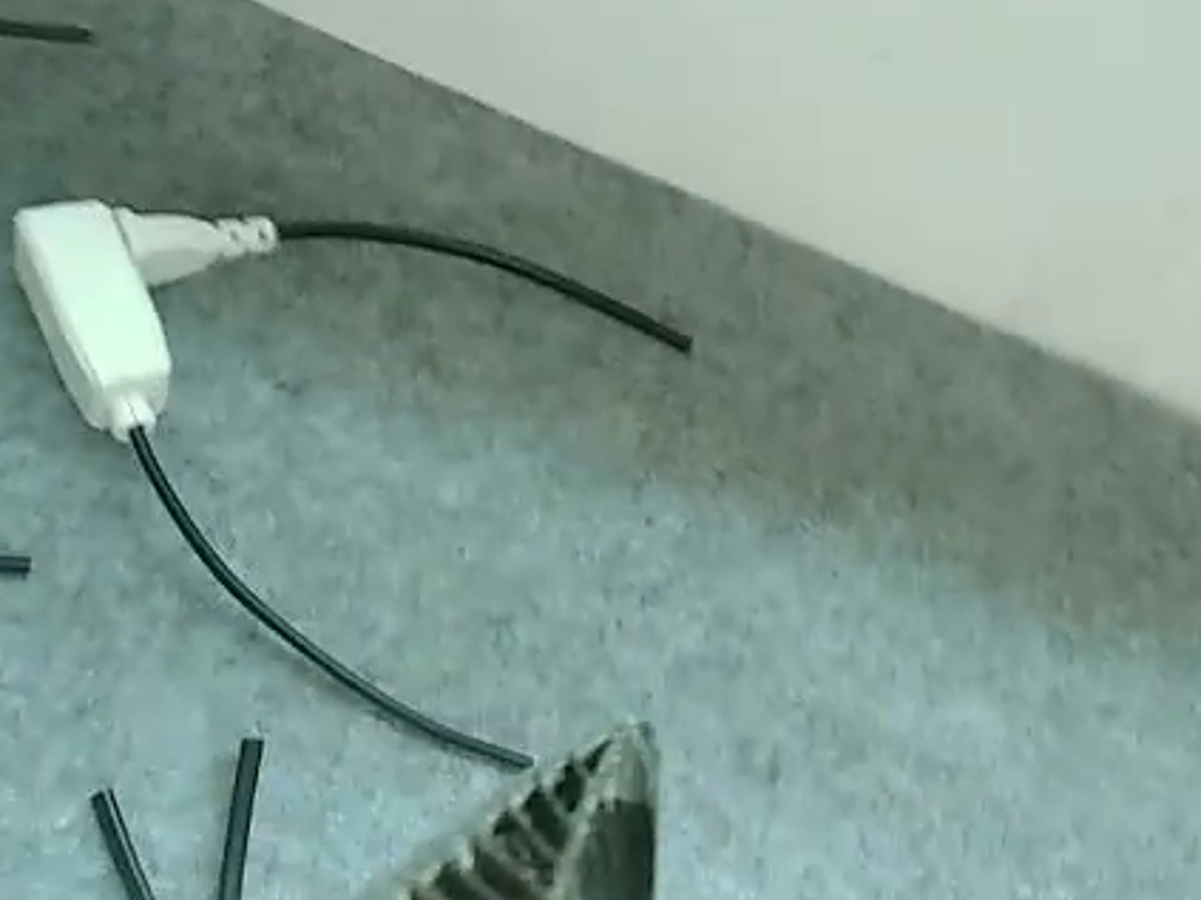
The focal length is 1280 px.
A gripper closing on the plug at (75,262) needs an opening of about 2.8 cm.
The object referred to as the plug at (75,262) is roughly 5.6 cm long.
The estimated depth of the plug at (75,262) from the camera is 30.5 cm.
